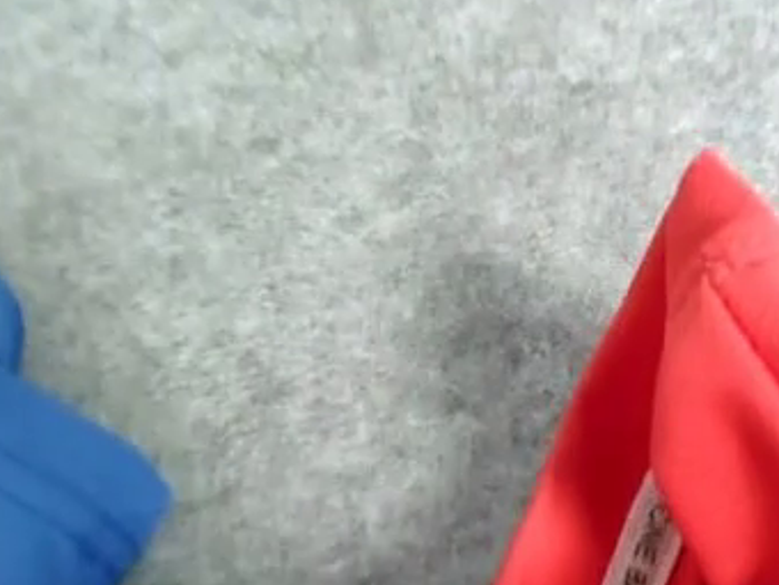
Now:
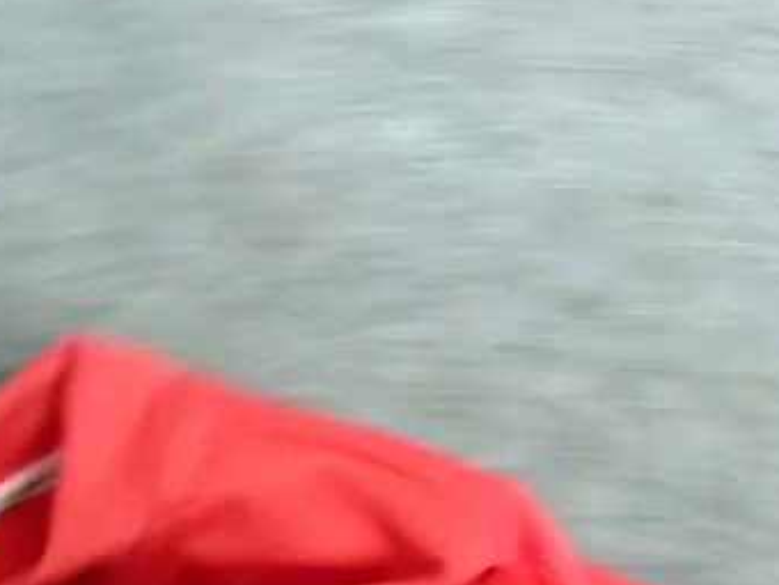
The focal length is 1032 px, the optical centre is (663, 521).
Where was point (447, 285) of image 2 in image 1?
out of view
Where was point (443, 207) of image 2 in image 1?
out of view
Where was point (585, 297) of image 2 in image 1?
out of view
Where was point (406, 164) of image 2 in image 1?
out of view
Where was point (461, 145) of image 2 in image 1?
out of view
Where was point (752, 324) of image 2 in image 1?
out of view
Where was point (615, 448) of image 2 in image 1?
out of view
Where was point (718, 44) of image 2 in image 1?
out of view
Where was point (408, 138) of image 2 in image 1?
out of view
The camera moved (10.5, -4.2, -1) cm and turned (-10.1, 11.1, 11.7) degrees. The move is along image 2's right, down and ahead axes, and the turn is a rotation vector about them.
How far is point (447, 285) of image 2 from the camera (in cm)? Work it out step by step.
In image 1: out of view, so can't triangulate
Estimated depth ~ 23.1 cm
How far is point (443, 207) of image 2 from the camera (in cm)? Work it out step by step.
In image 1: out of view, so can't triangulate
Estimated depth ~ 23.6 cm
